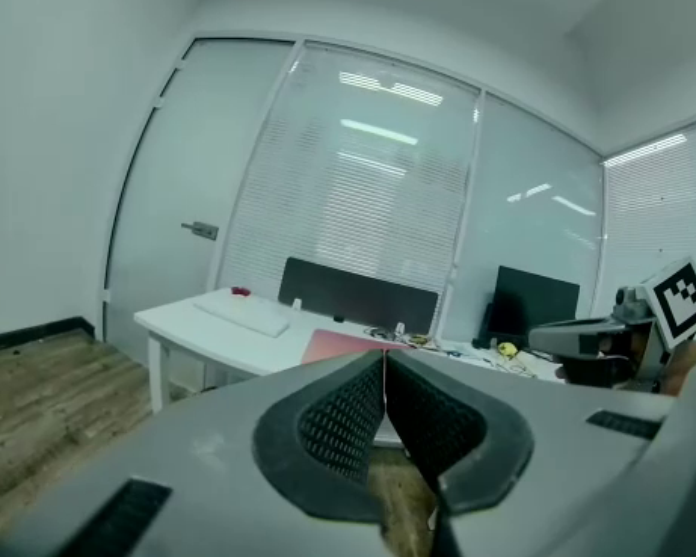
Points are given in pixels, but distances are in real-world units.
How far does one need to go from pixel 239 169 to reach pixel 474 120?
141.5cm

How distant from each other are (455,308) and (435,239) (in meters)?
0.398

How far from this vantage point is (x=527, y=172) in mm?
1069

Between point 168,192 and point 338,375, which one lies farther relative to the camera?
point 168,192

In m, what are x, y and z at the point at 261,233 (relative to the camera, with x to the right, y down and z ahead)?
(-0.448, -0.224, 1.144)

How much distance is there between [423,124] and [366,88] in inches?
15.99

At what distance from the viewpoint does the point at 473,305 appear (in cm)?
116.6

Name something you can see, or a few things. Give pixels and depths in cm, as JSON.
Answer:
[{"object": "pink mat", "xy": [340, 344], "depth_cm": 86.9}]

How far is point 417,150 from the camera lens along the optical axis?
1.081m

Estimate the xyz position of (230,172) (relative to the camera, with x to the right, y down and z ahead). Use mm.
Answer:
(-655, -549, 1102)

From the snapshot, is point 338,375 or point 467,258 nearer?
point 338,375

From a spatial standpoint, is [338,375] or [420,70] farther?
[420,70]

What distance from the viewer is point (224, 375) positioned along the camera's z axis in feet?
3.996

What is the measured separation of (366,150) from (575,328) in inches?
47.01

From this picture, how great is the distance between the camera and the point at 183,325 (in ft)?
2.155

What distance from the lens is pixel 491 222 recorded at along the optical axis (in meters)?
1.111

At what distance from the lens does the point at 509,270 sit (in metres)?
0.996

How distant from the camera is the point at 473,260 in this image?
1.137 m
